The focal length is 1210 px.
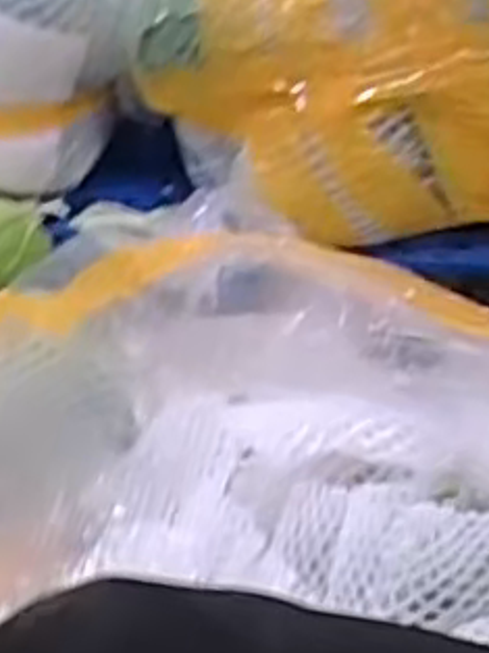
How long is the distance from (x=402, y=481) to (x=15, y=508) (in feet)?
0.96

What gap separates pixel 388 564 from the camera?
757 millimetres

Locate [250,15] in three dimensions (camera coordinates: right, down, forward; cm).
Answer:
(0.5, -23.4, 91.9)

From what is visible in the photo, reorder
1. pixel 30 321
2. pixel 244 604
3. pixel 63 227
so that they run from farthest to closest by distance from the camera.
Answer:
pixel 63 227 > pixel 30 321 > pixel 244 604

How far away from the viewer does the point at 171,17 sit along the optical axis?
93.0 cm

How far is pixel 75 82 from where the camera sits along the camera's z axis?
100.3 cm

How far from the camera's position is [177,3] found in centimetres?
92.8

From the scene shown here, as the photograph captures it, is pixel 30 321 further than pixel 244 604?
Yes

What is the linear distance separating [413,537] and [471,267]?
1.029 ft

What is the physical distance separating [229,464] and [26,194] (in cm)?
40.9

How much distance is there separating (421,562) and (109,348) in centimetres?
30.7

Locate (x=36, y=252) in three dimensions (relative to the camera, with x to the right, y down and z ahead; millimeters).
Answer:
(-178, -63, 1047)

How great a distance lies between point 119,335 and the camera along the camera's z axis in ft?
3.04

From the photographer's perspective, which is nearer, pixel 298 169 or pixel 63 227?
pixel 298 169

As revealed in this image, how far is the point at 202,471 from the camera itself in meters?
0.82

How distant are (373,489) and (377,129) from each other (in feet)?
0.97

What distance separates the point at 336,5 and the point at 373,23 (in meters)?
0.03

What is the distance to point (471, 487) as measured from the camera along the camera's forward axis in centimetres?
82.1

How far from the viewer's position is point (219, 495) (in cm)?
82.1

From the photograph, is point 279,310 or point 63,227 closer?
point 279,310

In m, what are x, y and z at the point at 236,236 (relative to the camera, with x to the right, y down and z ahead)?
(-0.006, -0.065, 0.871)

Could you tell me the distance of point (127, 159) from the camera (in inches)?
44.32

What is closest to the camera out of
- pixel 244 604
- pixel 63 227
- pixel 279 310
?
pixel 244 604
